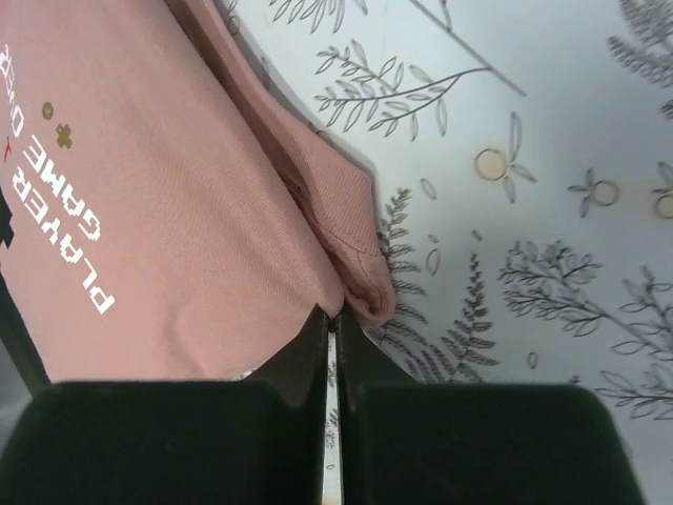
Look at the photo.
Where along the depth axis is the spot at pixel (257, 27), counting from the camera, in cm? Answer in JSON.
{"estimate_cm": 14.2}
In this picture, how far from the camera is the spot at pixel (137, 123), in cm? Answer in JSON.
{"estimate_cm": 15.5}
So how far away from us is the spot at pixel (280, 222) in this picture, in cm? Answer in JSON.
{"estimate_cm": 13.7}
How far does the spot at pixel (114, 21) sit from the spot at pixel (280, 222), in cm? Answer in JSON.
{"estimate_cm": 9.7}
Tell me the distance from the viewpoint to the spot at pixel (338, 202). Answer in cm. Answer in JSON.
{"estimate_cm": 13.6}
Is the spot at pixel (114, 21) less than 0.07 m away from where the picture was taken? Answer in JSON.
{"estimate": false}
